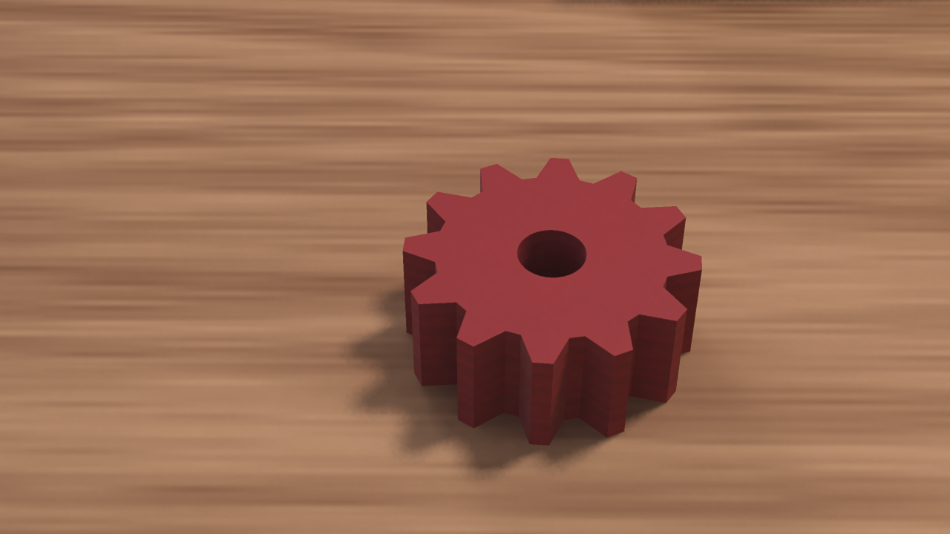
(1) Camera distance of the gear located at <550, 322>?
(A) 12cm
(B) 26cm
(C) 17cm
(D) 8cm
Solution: B
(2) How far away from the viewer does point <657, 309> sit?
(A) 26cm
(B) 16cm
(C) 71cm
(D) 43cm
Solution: A
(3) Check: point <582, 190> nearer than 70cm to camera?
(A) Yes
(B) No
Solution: A
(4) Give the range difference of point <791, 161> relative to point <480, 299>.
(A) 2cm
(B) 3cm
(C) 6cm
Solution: C
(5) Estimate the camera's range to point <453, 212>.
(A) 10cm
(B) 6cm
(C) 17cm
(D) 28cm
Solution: D
